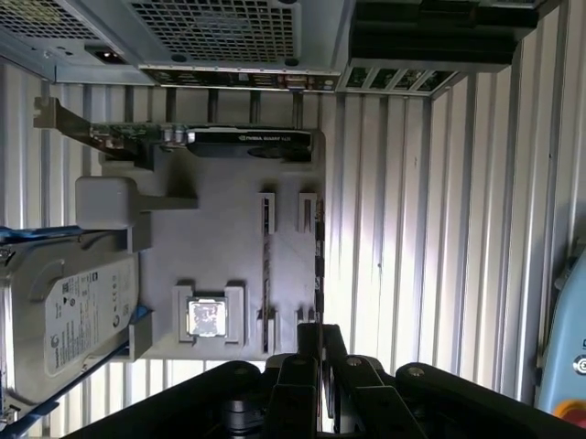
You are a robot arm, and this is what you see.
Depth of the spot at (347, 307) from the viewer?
0.342 m, roughly.
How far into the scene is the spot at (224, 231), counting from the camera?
The camera is 0.332 m from the spot at (224, 231).
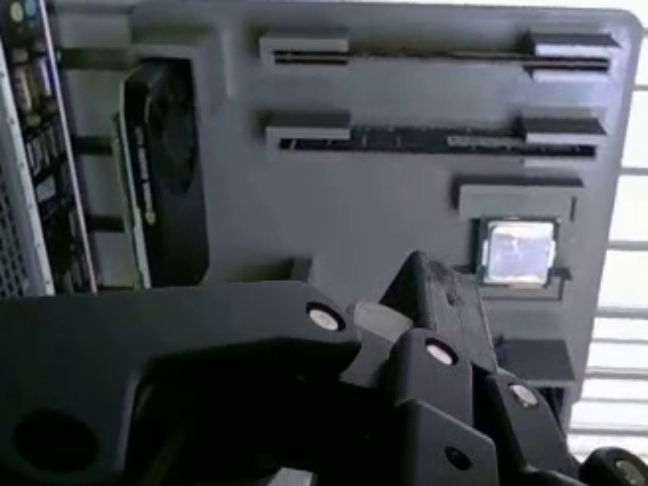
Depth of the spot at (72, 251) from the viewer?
0.374 m, roughly.
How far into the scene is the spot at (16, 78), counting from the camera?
The camera is 0.319 m from the spot at (16, 78).
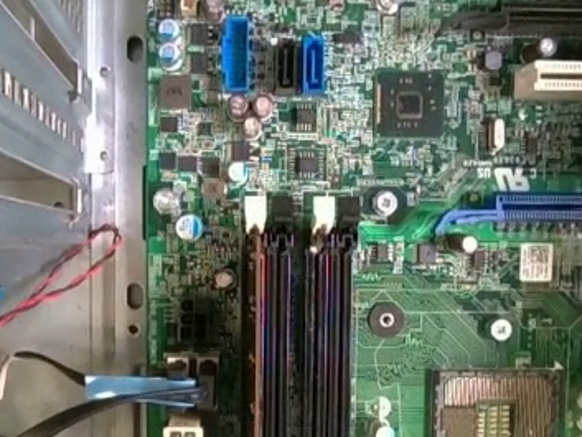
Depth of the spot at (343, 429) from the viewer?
0.212 m, roughly.
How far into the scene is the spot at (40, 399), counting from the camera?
The camera is 0.216 m from the spot at (40, 399).
